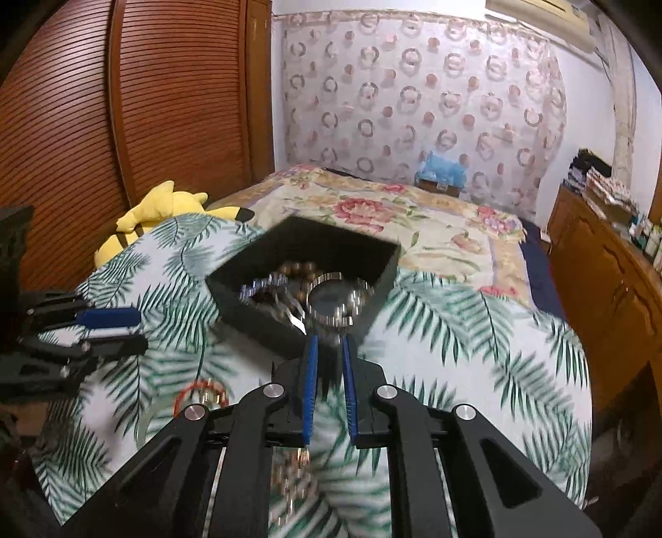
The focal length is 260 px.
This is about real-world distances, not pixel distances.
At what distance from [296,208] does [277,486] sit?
1.068 metres

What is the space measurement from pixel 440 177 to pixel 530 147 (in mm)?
797

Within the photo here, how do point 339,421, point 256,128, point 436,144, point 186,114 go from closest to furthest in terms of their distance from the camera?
point 339,421, point 186,114, point 256,128, point 436,144

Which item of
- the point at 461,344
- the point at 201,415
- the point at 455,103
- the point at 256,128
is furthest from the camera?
the point at 455,103

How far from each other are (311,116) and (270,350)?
2199mm

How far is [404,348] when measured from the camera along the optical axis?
8.24 inches

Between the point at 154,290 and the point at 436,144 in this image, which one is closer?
the point at 154,290

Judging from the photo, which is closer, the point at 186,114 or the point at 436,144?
the point at 186,114

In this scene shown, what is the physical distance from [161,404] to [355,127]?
2.121m

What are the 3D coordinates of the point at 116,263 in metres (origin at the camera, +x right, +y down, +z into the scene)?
(-0.351, -0.026, 0.310)

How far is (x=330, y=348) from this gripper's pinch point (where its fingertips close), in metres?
0.025

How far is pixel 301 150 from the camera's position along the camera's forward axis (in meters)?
2.096

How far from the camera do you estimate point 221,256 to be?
317 millimetres

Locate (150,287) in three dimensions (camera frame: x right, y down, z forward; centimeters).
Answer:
(-23.2, 1.0, 27.1)

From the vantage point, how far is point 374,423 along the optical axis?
67 millimetres

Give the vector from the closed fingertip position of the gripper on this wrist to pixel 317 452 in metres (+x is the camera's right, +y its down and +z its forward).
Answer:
(-0.009, 0.081, 0.015)

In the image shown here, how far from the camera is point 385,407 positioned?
71 mm

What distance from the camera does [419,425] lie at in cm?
6.1

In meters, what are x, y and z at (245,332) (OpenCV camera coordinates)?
(-0.074, 0.046, 0.213)

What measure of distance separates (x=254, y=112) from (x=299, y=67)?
993mm

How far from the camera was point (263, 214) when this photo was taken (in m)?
0.976

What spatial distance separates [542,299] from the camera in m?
0.641

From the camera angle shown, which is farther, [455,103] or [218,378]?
[455,103]

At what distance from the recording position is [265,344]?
205mm

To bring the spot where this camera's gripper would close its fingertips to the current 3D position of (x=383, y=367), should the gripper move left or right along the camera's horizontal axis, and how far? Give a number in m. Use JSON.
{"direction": "right", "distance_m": 0.043}

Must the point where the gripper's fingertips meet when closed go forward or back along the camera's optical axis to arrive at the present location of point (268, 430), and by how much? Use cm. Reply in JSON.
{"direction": "back", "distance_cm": 6.6}

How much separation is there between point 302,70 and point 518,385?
2380mm
